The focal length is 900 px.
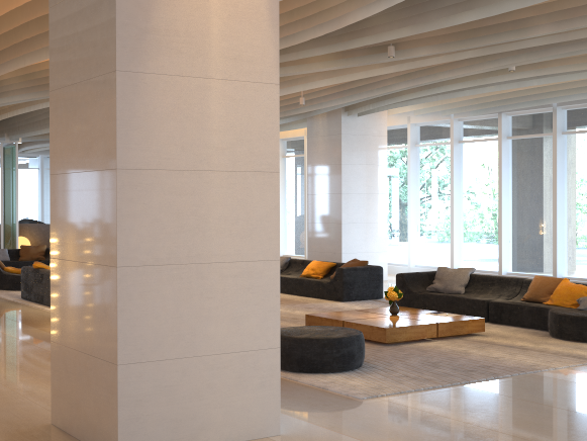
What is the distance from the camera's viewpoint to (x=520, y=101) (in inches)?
677

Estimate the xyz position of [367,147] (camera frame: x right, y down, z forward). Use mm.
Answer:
(1572, -1566, 19169)

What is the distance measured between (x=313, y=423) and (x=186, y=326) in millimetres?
1434

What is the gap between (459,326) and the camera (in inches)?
432

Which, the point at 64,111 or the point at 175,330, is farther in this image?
the point at 64,111

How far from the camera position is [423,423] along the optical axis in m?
6.77

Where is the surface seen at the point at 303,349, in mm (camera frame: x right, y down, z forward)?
(96, 1239, 8638)

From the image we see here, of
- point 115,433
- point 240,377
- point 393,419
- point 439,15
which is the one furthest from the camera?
point 439,15

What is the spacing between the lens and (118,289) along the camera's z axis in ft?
18.7

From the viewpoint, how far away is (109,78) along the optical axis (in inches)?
226

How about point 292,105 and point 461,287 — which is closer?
point 461,287

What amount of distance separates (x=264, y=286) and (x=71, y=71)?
6.72 ft

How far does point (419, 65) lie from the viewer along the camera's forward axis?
12.2 m

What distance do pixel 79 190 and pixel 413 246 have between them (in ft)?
49.7

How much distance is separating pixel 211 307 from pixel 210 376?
18.4 inches

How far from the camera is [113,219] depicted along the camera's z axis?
5.72 m

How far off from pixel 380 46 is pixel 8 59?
493cm

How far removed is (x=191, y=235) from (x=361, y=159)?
1333cm

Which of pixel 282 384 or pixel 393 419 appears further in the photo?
pixel 282 384

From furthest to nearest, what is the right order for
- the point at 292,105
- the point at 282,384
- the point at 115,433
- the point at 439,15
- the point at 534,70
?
the point at 292,105 → the point at 534,70 → the point at 439,15 → the point at 282,384 → the point at 115,433

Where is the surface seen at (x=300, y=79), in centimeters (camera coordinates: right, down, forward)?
(11, -227, 1442)

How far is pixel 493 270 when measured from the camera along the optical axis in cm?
1890

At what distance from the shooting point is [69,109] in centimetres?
635
